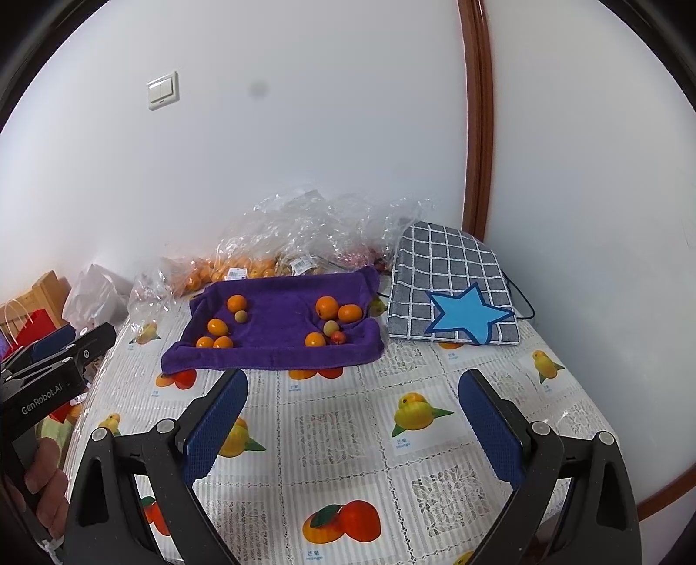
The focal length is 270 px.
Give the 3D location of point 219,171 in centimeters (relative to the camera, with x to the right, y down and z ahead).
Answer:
(-33.0, -30.8, 55.2)

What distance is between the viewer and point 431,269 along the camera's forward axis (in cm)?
54.0

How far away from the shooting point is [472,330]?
0.41 metres

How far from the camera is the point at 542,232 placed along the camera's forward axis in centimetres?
47.7

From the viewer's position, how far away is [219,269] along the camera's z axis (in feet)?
1.97

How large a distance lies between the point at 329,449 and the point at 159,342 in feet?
1.33

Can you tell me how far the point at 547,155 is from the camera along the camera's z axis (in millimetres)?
399

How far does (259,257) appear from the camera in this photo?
61.3 cm

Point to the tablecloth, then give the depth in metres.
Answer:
(348, 439), 0.297 metres

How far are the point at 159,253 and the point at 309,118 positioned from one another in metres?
0.55

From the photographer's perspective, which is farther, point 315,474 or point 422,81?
point 422,81

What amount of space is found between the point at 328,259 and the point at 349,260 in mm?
47

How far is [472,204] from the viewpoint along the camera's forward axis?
0.68 meters

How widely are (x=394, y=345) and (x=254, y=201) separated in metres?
0.49

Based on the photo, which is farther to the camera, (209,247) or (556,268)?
(209,247)

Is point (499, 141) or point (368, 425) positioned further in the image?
point (499, 141)

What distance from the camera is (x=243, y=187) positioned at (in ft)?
1.93

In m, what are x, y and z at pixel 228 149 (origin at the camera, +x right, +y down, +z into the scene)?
(-0.303, -0.354, 0.528)
